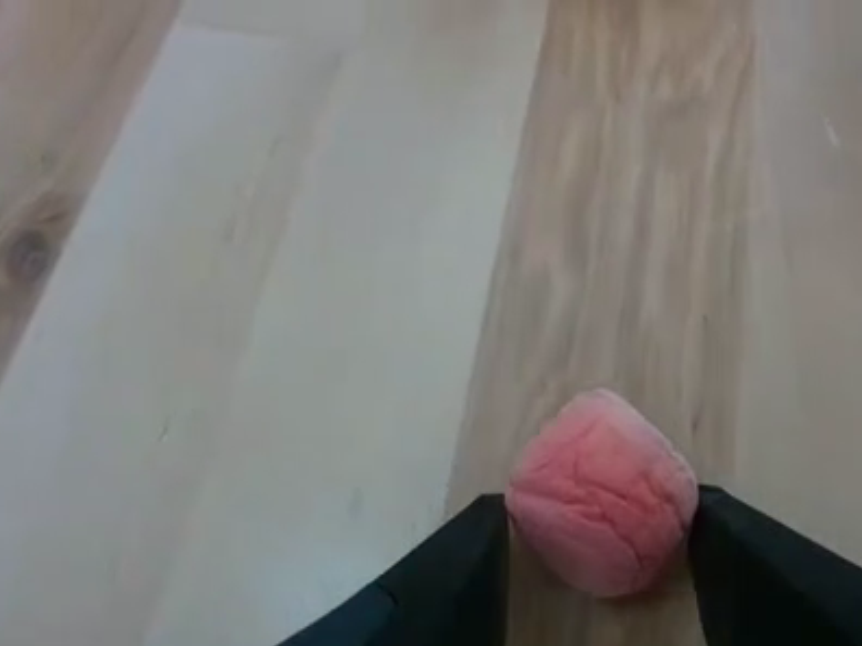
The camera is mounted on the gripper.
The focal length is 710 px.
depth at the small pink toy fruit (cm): 10
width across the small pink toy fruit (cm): 3
